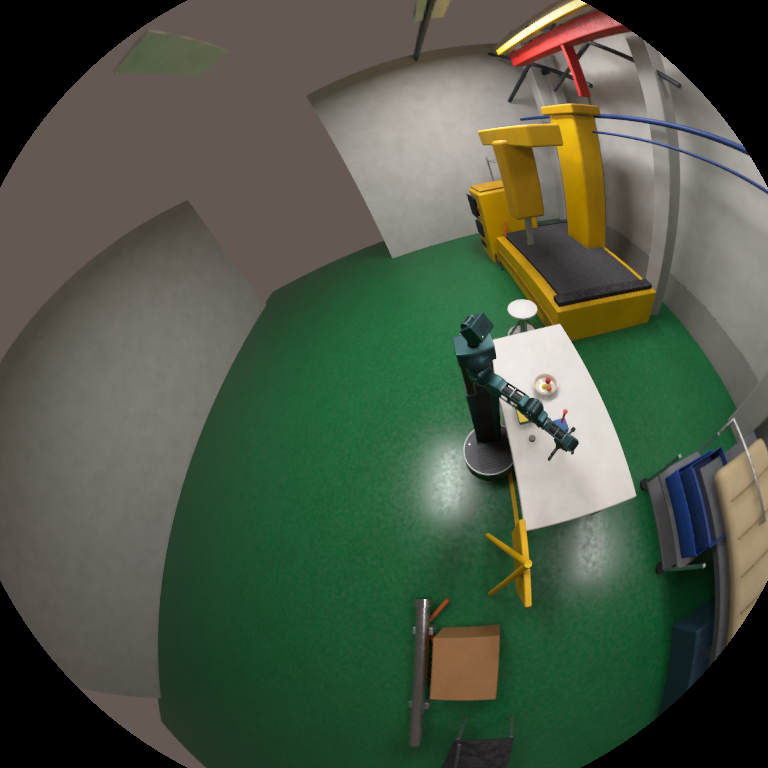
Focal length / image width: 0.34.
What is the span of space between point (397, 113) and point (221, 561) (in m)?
8.764

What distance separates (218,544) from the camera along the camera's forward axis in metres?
2.932

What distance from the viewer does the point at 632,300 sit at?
206.4cm

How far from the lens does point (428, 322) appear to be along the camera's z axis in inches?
158.83

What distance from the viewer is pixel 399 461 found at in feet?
9.141

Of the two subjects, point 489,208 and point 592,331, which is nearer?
point 592,331

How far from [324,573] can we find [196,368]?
5576 mm

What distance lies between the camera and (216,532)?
309.2 centimetres

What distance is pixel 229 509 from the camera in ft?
10.796

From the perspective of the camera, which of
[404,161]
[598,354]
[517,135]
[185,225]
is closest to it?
[517,135]

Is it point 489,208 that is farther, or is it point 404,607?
point 489,208

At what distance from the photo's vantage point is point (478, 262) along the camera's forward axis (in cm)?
460.2

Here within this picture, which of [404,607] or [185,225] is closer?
[404,607]

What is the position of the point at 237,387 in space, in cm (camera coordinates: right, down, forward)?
(-344.2, 8.2, 544.9)

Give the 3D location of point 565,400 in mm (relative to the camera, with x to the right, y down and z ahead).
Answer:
(1384, 126, 1647)

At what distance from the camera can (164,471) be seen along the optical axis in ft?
12.674

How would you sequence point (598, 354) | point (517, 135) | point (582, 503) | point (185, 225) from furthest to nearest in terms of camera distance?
point (185, 225), point (598, 354), point (517, 135), point (582, 503)

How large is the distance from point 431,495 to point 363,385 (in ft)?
6.220

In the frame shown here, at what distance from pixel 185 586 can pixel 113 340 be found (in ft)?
16.057

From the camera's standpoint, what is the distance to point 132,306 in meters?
3.626

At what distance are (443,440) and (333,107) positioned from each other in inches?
263.05

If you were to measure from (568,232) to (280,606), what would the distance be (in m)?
6.857

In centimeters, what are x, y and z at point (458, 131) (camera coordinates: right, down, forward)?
(159.6, -541.0, 352.4)
